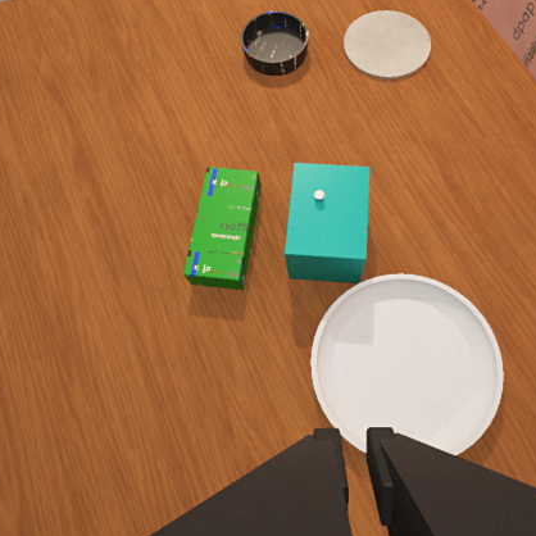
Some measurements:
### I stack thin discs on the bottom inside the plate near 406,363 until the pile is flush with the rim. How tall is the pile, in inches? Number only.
0.5

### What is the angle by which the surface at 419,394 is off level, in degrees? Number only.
0

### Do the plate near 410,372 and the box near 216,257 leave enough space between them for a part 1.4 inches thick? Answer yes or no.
yes

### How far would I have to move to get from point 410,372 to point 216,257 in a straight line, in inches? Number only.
7.3

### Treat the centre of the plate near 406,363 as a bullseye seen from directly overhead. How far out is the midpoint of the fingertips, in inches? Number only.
3.2

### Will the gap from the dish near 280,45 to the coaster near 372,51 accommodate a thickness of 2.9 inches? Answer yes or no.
no

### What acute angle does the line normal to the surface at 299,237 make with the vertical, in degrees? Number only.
0

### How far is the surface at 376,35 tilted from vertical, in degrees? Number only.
90

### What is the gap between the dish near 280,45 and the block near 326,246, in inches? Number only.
5.7

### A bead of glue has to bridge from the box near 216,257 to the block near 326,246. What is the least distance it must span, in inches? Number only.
1.4

